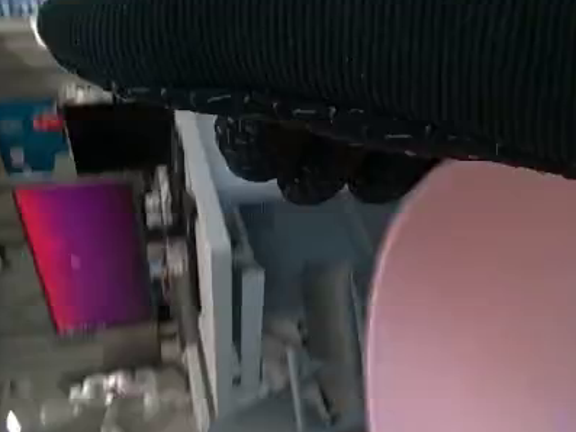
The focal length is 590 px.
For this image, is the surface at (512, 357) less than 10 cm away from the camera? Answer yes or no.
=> No.
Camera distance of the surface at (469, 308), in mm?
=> 196
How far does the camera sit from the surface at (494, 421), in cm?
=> 20.7
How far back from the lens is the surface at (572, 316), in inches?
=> 7.2
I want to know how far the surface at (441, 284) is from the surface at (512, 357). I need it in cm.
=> 3.8
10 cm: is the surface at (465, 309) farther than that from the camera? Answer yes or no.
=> Yes.
